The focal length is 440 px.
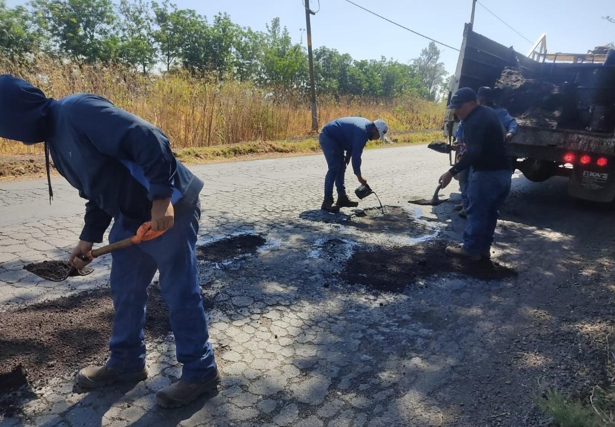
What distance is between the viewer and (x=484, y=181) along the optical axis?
15.0 ft

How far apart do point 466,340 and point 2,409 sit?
278 cm

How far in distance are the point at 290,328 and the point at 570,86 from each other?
6890 millimetres

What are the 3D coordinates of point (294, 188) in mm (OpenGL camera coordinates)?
(-228, 449, -7703)

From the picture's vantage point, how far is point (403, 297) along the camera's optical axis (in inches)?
147

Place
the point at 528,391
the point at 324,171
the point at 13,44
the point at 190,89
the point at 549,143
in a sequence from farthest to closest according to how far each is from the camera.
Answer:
the point at 13,44
the point at 190,89
the point at 324,171
the point at 549,143
the point at 528,391

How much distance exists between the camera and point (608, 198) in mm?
6278

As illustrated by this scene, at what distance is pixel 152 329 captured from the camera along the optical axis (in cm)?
297

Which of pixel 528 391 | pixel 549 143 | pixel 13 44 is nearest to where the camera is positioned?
pixel 528 391

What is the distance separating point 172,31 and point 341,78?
45.9ft

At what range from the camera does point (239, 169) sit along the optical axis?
9244 mm

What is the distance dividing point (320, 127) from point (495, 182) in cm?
1284

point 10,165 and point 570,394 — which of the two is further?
point 10,165

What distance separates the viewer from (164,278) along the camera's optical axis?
7.26 feet

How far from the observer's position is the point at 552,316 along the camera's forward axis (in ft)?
11.5

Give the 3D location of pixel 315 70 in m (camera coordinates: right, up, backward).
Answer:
(0.65, 11.33, -34.78)

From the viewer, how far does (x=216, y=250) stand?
4.47 meters

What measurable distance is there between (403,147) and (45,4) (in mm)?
28590

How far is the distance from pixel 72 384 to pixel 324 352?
4.82ft

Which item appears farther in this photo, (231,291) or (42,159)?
(42,159)

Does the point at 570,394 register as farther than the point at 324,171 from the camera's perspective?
No

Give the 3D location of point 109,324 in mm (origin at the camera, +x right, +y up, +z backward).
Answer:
(-1344, -751, -2959)

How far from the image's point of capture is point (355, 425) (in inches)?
87.1
